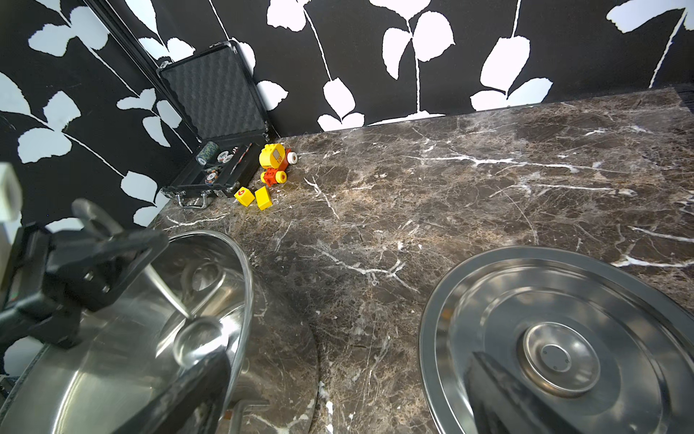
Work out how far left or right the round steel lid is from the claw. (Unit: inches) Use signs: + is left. -9.4
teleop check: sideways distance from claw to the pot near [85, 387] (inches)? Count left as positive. 10.8
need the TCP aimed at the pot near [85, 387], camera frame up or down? down
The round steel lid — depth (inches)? 9.3
